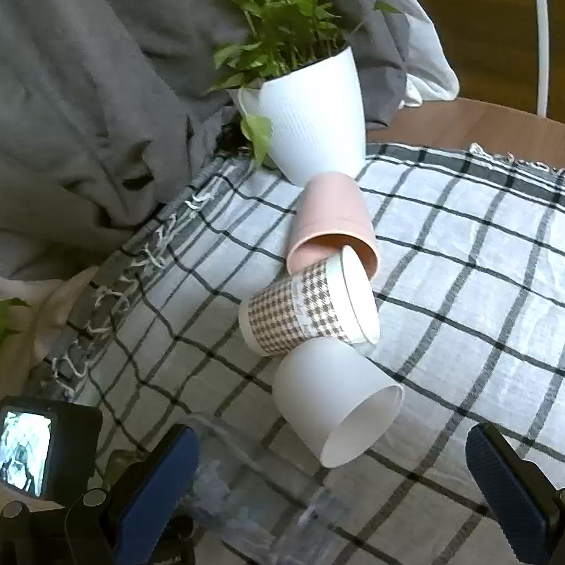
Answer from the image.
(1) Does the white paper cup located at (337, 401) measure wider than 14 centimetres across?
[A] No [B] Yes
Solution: A
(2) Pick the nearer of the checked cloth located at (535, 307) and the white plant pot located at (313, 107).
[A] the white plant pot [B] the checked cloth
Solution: B
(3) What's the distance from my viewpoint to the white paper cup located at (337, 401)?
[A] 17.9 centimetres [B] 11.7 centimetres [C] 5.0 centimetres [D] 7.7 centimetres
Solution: A
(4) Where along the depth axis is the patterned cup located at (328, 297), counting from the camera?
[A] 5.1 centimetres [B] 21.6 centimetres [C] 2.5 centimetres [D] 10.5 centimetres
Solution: B
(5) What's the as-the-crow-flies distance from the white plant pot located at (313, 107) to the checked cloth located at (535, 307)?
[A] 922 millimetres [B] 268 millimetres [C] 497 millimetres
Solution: B
